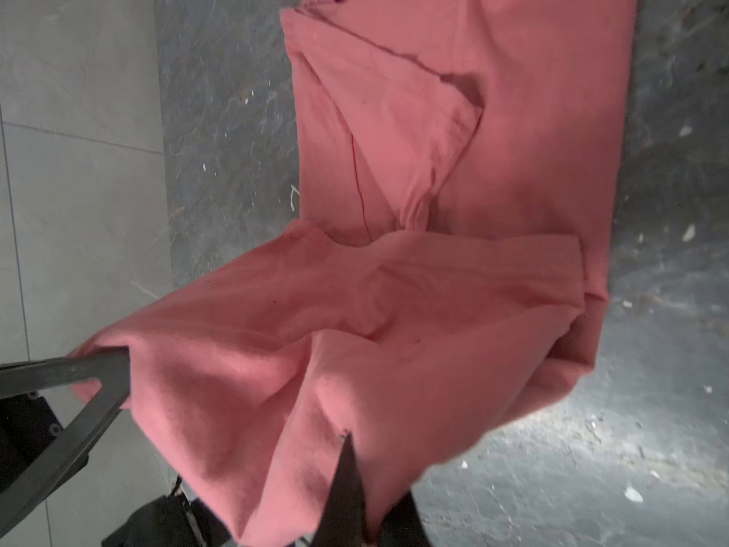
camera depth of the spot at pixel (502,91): 7in
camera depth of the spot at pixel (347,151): 10in
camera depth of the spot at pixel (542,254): 7in
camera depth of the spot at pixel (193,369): 6in
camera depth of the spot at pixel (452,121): 8in
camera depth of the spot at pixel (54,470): 5in
